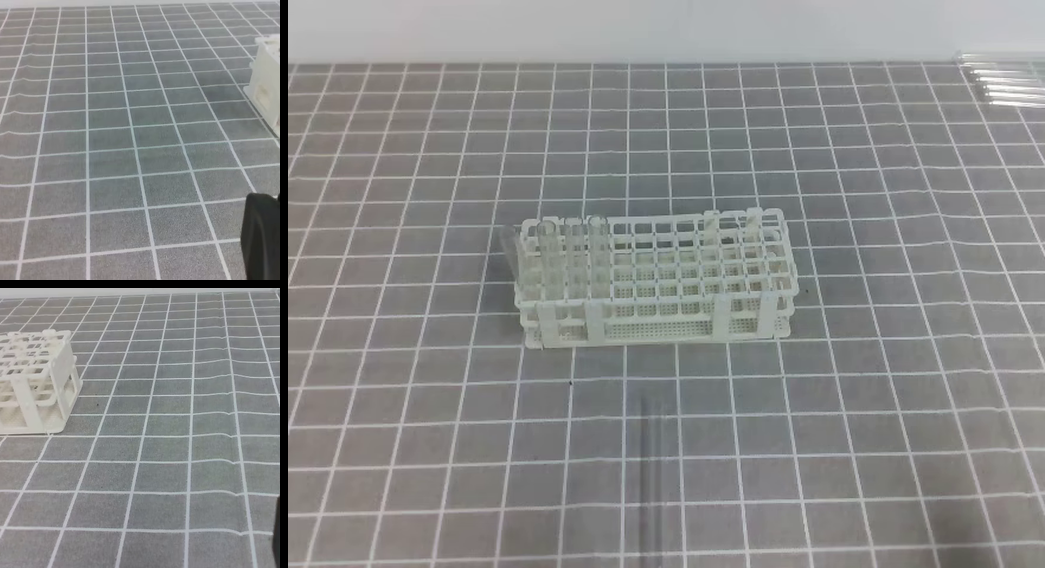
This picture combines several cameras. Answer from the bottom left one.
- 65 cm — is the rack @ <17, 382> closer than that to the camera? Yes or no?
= Yes.
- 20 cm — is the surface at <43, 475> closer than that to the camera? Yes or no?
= No.
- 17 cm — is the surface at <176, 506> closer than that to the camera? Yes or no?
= No.
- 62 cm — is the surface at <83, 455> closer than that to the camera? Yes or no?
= Yes.
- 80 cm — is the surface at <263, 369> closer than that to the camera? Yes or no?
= Yes.
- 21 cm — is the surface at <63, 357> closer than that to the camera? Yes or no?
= No.
